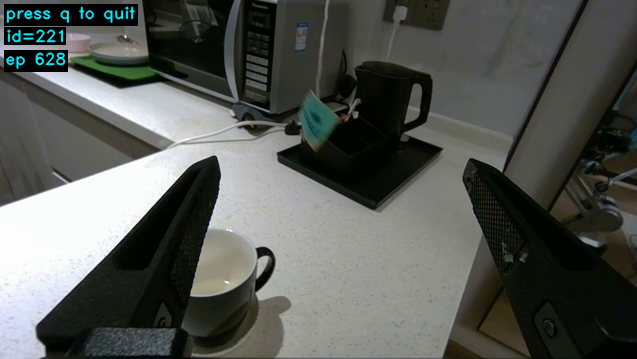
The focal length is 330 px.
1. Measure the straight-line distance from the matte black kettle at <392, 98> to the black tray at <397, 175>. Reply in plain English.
Measured point to point, the matte black kettle at <392, 98> and the black tray at <397, 175> are 17.2 cm apart.
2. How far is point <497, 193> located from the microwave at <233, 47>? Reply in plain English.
The distance of point <497, 193> from the microwave at <233, 47> is about 80.1 cm.
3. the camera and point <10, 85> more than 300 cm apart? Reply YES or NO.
NO
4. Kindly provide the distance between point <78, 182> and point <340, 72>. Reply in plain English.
Point <78, 182> and point <340, 72> are 78.0 cm apart.
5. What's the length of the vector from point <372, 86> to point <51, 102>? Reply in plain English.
Measured in 3D, the distance from point <372, 86> to point <51, 102> is 99.7 cm.
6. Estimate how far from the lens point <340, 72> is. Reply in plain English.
The estimated depth of point <340, 72> from the camera is 107.1 cm.
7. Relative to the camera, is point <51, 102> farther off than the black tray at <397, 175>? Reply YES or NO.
YES
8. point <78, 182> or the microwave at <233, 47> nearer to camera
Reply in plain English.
From the camera's viewpoint, the closer of point <78, 182> and the microwave at <233, 47> is point <78, 182>.
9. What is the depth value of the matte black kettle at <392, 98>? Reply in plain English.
Relative to the camera, the matte black kettle at <392, 98> sits at a depth of 74.2 cm.
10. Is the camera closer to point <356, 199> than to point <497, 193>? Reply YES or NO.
NO
